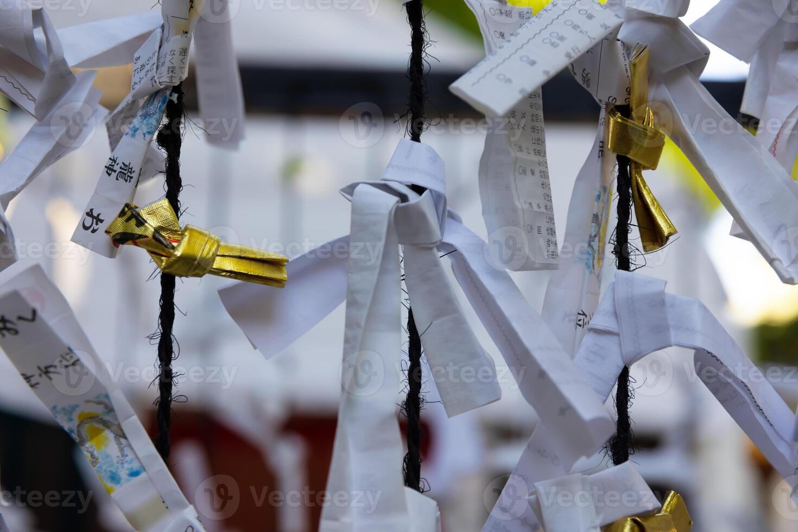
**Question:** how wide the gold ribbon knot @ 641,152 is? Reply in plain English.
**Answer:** I'd put it at 13 mm.

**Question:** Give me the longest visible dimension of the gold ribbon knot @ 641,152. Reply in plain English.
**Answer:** close to 52 mm

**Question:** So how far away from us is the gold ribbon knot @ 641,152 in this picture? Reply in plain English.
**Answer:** Looks like 266 mm.

